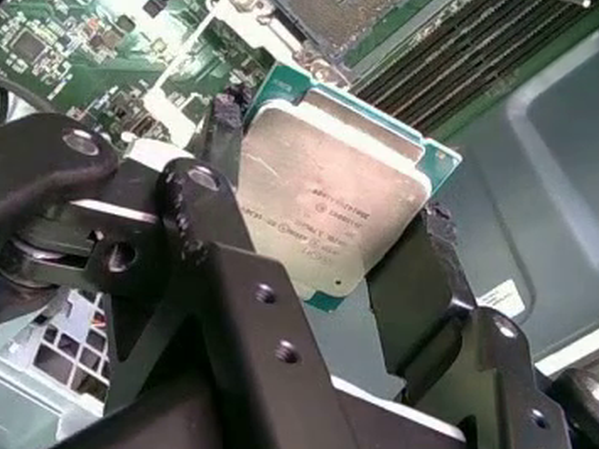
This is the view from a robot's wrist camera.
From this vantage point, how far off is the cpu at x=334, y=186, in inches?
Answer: About 5.7 in.
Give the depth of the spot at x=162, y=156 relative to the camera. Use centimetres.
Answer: 12.5 cm from the camera.
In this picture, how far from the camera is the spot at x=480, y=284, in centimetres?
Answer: The camera is 24.6 cm from the spot at x=480, y=284.
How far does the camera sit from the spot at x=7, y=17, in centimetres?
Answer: Roughly 28.1 cm.
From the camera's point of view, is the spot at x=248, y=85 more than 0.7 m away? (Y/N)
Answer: N
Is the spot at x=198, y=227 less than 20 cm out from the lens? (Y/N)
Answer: Y
